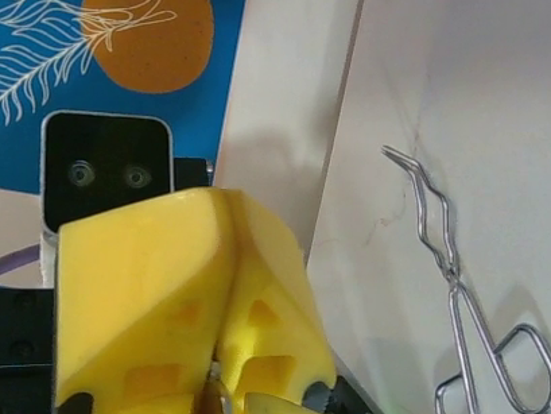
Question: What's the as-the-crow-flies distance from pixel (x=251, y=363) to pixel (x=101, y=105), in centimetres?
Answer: around 60.4cm

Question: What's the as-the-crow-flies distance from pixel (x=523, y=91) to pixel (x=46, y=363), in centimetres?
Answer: around 31.4cm

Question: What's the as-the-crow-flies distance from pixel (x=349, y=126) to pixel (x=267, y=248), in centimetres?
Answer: around 54.8cm

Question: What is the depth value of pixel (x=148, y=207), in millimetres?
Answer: around 86mm

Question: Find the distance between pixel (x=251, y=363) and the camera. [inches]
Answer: around 3.5in

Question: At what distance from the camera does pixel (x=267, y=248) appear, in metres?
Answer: around 0.082m

